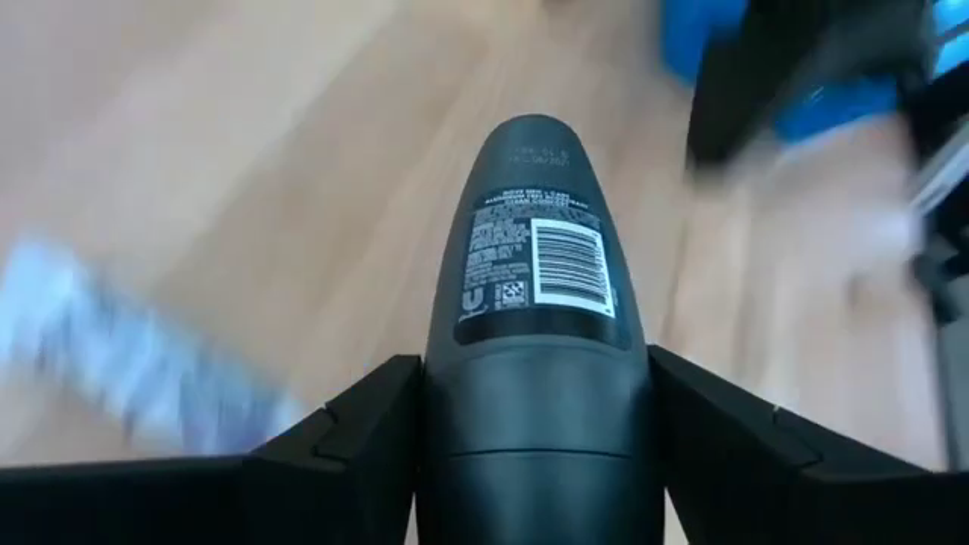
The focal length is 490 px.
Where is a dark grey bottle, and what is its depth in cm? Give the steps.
Location: (539, 295)
Edge pixels: (432, 329), (641, 329)
Span in the image = 641 - 432 = 209 px
True span: about 4.0 cm
Depth = focal length * true span / span in the image = 490 * 4.0 / 209 = 9.4 cm
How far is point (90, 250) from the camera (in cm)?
14.3
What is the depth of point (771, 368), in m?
0.263
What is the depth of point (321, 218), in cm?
17.9
